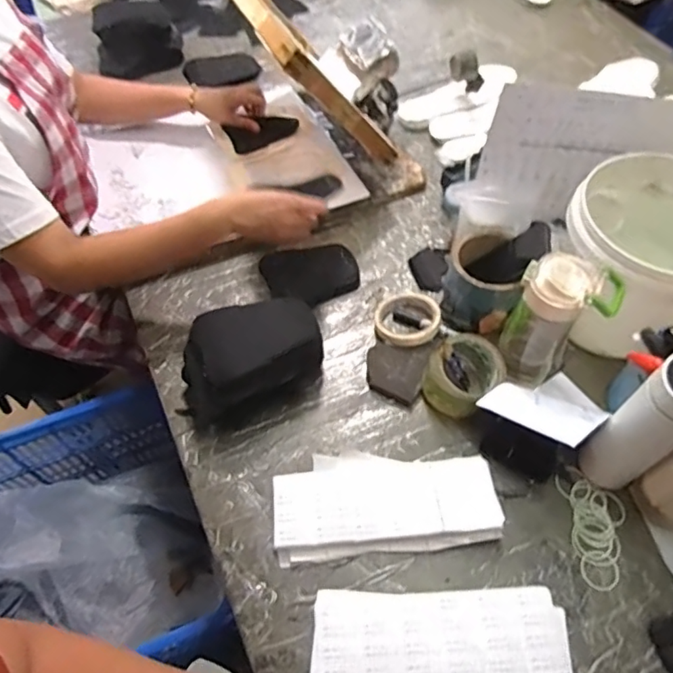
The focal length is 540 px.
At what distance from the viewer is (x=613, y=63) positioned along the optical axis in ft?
3.652

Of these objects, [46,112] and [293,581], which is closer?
[293,581]

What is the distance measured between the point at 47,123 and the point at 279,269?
14.80 inches

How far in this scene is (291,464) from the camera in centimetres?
67.8

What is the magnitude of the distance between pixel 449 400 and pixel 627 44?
3.184ft

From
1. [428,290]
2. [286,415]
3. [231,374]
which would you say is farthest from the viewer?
[428,290]

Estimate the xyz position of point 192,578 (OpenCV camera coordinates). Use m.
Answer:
(-0.278, 0.468, 1.050)

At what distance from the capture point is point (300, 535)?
60.8cm

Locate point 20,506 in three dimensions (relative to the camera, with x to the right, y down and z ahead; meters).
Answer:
(-0.489, 0.263, 0.841)

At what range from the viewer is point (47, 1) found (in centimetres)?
134.1

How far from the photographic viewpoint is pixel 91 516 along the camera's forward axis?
92.3 cm

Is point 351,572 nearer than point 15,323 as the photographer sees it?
Yes

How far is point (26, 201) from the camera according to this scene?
0.663 m

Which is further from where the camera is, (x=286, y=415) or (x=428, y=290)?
(x=428, y=290)

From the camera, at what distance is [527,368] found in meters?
0.687

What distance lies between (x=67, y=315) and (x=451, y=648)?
0.733m

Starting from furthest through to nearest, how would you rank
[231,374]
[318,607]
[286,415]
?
[286,415]
[231,374]
[318,607]

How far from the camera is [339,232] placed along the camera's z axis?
905 mm

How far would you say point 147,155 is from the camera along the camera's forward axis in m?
0.955

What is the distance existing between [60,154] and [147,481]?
551 mm

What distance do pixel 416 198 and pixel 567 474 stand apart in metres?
0.516

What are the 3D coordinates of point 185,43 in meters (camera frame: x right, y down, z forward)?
(-0.320, -0.619, 1.148)

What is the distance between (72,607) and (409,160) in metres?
0.927
